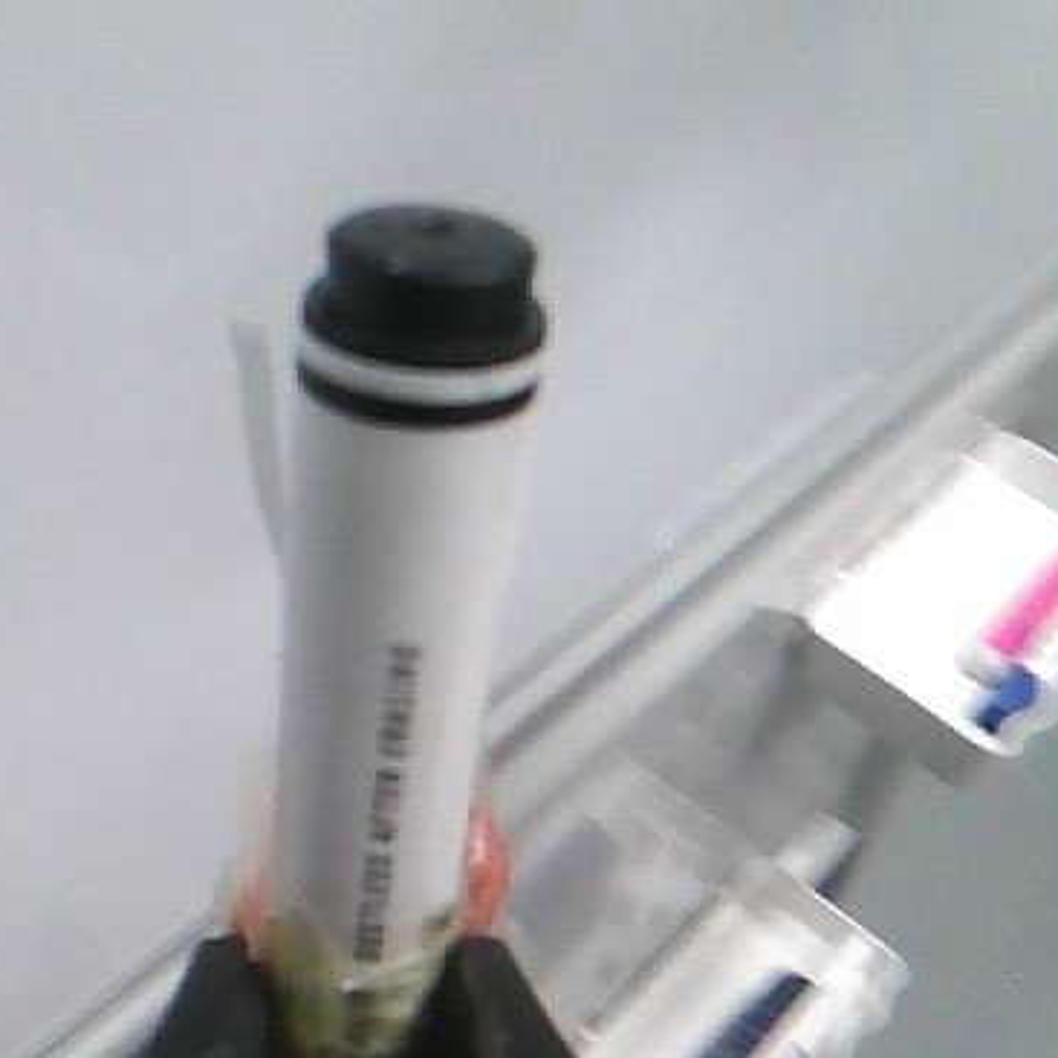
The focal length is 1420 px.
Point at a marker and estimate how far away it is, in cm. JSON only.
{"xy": [420, 319], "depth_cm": 7.8}
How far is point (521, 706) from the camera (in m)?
0.358
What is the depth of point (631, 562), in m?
0.365
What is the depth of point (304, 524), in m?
0.087
